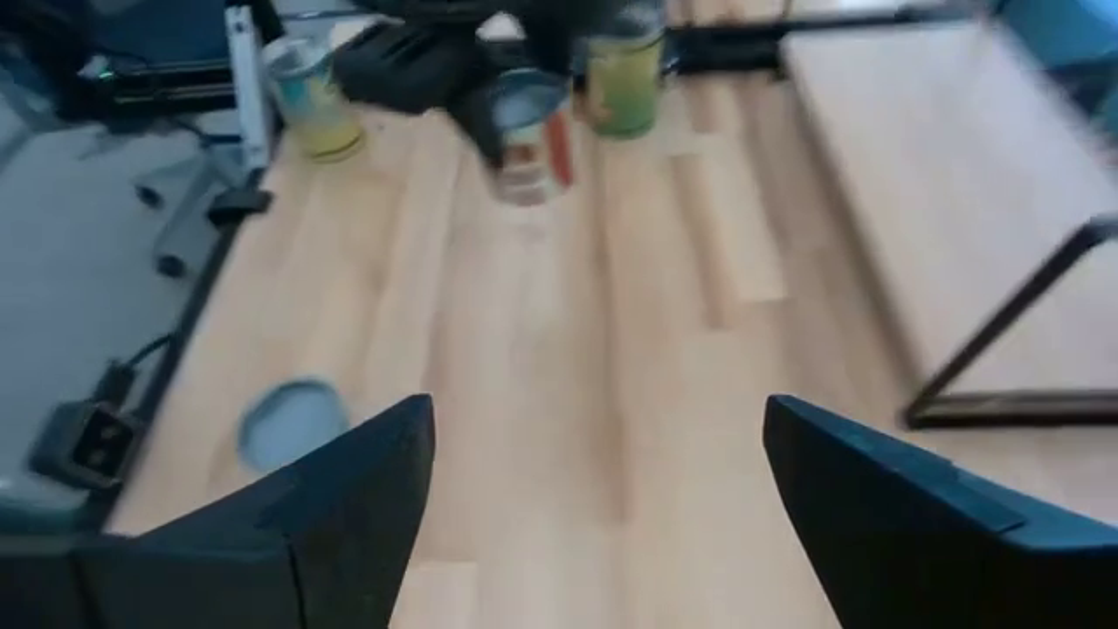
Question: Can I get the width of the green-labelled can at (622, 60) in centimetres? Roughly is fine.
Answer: The green-labelled can at (622, 60) has a width of 7 cm.

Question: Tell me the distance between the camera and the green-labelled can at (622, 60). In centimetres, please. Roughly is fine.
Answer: In this image, the depth of the green-labelled can at (622, 60) is roughly 49 cm.

